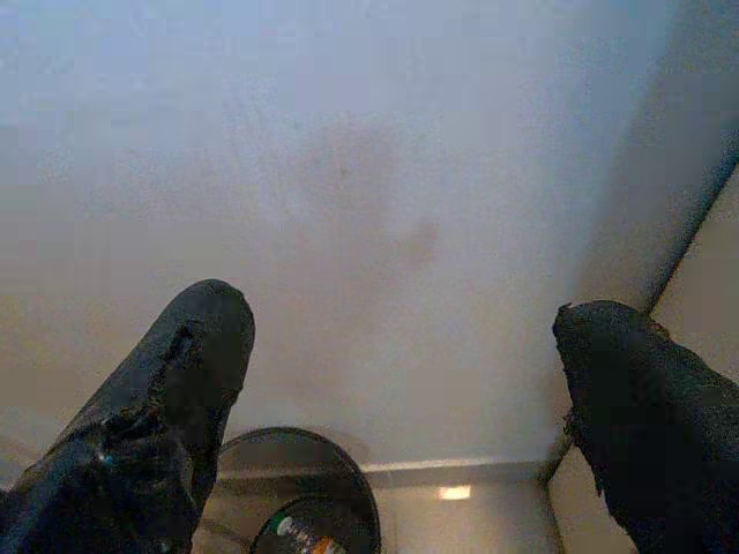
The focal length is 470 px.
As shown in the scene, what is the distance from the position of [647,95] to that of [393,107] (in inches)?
5.54

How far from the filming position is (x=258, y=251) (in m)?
0.348

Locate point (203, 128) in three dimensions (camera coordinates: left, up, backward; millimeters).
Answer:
(97, 85, -268)

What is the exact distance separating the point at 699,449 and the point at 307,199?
274mm

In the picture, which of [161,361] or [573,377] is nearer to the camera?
[161,361]

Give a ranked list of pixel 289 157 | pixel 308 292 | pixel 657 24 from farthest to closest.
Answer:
pixel 308 292, pixel 289 157, pixel 657 24

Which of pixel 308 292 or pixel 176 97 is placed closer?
pixel 176 97

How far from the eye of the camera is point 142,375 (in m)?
0.067

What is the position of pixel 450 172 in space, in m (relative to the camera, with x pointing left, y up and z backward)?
(-0.051, 0.066, -0.297)

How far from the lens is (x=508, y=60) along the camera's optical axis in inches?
9.47

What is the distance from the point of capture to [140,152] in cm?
27.9

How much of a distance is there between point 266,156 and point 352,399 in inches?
12.91

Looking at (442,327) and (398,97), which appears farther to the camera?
(442,327)

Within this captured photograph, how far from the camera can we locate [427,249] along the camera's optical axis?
0.351m

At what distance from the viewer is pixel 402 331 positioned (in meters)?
0.430

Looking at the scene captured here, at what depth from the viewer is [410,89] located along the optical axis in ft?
0.828

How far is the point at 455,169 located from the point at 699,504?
0.252m

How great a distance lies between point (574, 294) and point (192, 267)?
0.313 metres

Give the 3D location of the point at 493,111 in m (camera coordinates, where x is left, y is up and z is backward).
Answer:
(-0.070, 0.094, -0.263)

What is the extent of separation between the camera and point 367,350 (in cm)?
45.1

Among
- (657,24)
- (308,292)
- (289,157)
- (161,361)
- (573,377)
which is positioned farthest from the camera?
(308,292)

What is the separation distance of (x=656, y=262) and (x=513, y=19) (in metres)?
0.236

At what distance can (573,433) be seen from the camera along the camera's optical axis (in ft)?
0.315
